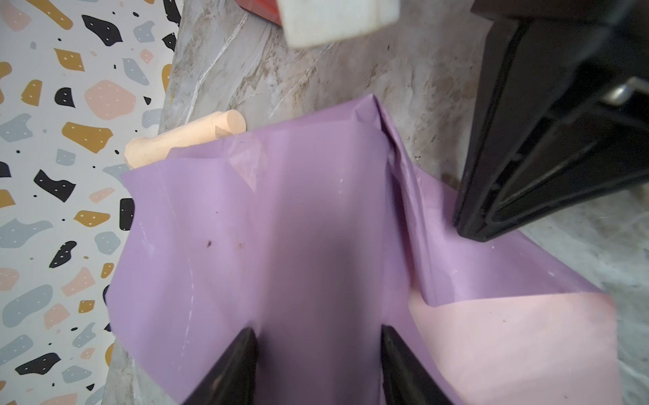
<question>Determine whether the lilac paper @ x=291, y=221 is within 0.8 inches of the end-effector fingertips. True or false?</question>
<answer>false</answer>
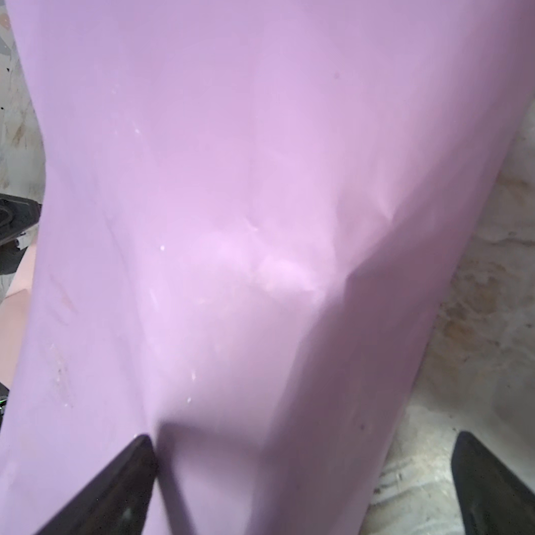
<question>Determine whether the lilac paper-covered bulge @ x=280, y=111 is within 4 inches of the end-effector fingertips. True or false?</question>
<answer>true</answer>
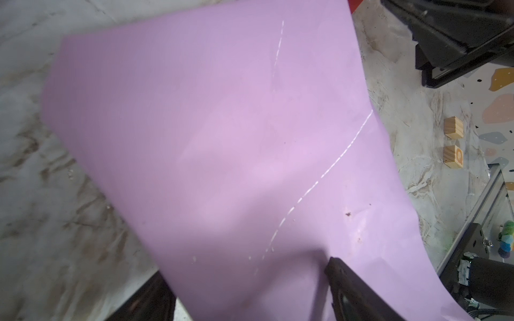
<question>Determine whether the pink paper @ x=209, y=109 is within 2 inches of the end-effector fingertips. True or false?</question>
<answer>false</answer>
